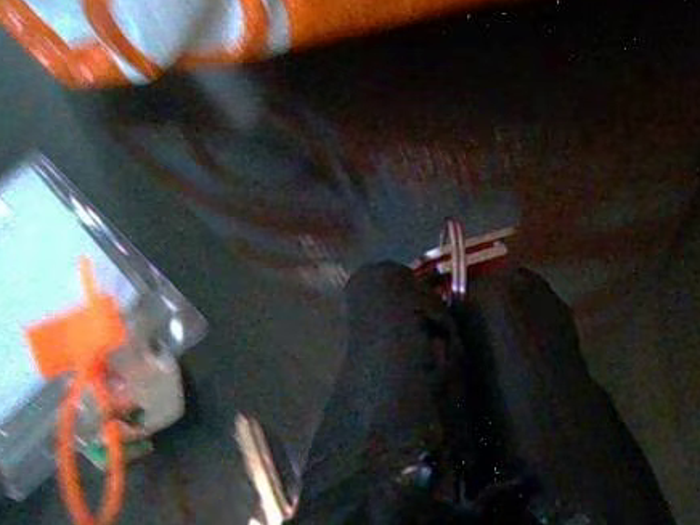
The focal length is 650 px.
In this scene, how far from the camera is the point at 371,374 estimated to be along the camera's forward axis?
6.9 centimetres

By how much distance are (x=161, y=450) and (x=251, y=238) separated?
6.7 centimetres

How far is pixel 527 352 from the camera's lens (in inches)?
2.78

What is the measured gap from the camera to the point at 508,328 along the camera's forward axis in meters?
0.075

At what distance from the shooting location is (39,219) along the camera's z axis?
0.229 meters

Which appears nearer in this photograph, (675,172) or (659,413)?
(659,413)

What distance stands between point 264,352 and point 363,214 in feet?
0.167

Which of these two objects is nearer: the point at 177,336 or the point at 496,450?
the point at 496,450

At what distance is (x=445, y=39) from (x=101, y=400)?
0.155 m

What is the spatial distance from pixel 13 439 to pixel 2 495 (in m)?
0.015

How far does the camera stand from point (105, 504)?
174mm

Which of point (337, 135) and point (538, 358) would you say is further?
point (337, 135)

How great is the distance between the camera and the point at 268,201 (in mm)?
213

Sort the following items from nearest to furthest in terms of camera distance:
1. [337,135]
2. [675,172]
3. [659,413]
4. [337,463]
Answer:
[337,463] < [659,413] < [675,172] < [337,135]

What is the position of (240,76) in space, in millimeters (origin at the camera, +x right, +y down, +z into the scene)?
(-40, -68, 237)

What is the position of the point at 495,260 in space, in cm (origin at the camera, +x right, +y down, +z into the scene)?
(2.2, 0.0, 9.8)

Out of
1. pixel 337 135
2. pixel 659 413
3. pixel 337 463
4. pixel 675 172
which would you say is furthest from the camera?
pixel 337 135

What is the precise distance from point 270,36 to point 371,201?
0.203 feet

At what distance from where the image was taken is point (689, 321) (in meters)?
0.161

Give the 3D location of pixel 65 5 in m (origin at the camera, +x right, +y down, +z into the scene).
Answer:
(-0.088, -0.080, 0.205)

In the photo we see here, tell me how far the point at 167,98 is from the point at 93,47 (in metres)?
0.032

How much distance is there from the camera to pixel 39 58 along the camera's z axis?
0.791 ft

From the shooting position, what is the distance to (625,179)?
0.599 feet
